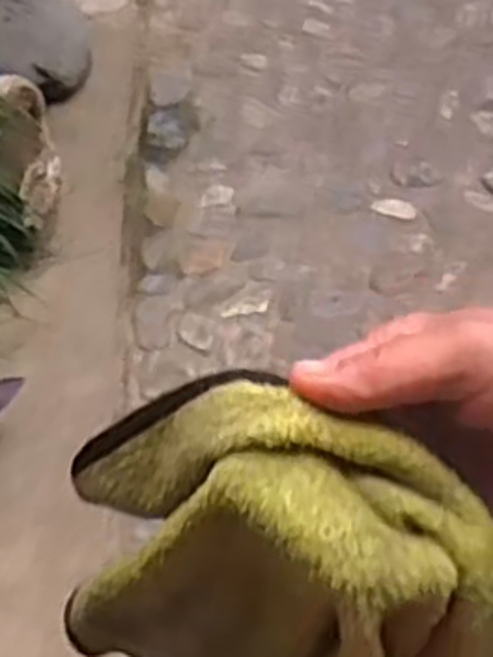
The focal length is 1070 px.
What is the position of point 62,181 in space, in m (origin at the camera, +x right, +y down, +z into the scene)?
(-0.336, -0.269, 1.956)

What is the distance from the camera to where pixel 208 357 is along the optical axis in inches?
67.58

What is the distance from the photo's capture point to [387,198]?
197.9 cm

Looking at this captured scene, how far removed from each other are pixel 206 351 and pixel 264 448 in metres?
1.382

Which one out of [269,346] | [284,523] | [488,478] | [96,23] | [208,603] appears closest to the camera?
[284,523]

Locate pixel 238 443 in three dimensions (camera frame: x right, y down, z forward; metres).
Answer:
(-0.002, 0.035, 0.341)

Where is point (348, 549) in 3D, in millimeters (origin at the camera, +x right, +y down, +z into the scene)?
(31, 65, 330)

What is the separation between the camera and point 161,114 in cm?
215.3

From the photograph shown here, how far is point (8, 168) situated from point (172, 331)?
42.2 centimetres

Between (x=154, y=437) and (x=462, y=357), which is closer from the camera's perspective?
(x=462, y=357)

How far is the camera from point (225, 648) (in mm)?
430

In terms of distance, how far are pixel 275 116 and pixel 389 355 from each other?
1875 millimetres

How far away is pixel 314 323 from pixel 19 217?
21.40 inches

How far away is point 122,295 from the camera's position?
6.063ft

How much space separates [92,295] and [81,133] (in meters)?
0.404

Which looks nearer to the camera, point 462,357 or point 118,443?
point 462,357

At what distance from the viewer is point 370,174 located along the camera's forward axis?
200.7cm

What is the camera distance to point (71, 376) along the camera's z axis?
5.292ft

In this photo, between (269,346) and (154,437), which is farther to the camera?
(269,346)

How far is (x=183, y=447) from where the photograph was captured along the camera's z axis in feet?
1.170

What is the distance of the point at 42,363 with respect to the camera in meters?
1.775

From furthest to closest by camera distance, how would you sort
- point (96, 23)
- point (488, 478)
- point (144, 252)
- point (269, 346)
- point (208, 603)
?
point (96, 23), point (144, 252), point (269, 346), point (208, 603), point (488, 478)

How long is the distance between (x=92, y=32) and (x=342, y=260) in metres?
0.825
